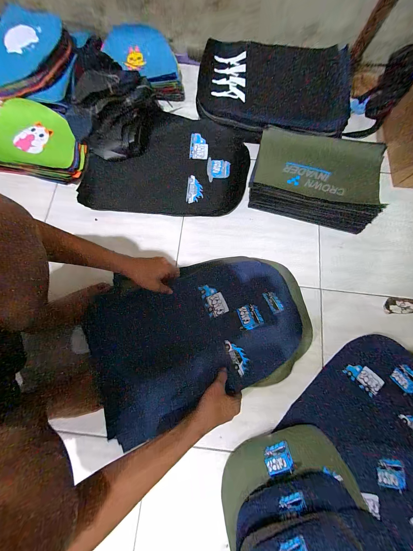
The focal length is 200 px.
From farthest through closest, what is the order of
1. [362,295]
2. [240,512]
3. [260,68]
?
[260,68], [362,295], [240,512]

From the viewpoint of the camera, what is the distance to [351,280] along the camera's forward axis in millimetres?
553

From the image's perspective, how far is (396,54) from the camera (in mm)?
627

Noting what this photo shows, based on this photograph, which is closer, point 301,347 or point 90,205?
point 301,347

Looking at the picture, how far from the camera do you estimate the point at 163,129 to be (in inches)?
23.97

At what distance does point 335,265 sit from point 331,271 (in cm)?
2.3

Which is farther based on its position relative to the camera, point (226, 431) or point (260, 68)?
point (260, 68)

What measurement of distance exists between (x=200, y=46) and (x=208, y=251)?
77.4cm

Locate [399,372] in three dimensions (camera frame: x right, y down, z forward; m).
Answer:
(0.473, 0.238, 0.494)

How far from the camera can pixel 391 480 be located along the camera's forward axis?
0.44 metres

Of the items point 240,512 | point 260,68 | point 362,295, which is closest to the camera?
point 240,512

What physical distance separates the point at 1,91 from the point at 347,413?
49.29 inches

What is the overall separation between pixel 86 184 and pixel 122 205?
0.12 metres

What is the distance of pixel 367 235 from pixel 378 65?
1.867ft

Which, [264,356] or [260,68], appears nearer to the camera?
[264,356]

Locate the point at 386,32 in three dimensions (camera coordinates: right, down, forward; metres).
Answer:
(0.540, -0.726, 0.604)

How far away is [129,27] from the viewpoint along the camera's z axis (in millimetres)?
630

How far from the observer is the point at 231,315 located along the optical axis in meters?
0.53

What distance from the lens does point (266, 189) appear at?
531 mm

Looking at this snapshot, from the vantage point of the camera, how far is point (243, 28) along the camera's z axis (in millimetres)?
717

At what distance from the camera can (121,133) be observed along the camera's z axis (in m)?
0.58

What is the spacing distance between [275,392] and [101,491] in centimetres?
37.6

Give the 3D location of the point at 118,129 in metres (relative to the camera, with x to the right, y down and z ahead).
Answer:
(-0.255, -0.423, 0.584)
